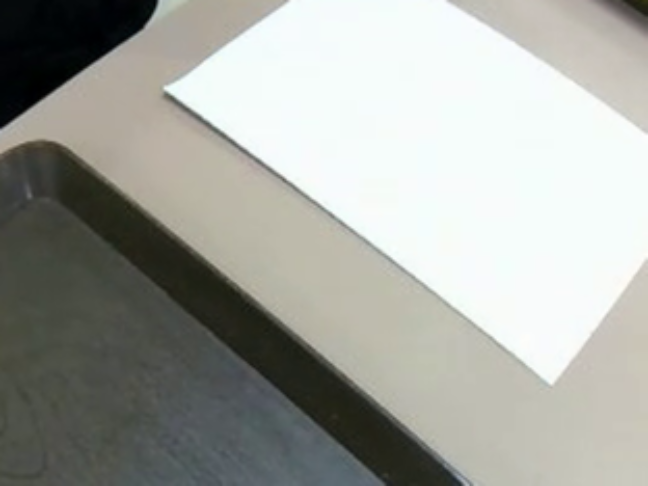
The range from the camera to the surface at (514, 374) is 45.2 cm.
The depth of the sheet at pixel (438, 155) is 53.1 cm.
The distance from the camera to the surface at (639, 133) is 57.1 cm.
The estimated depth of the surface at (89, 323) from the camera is 42.9 cm.
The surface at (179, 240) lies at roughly 45.0 cm from the camera.
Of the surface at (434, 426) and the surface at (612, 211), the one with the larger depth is the surface at (612, 211).
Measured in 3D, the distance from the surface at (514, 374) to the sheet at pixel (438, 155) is 14.7 cm.
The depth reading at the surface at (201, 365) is 42.3 cm.
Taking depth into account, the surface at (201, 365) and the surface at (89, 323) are 6.2 cm apart.
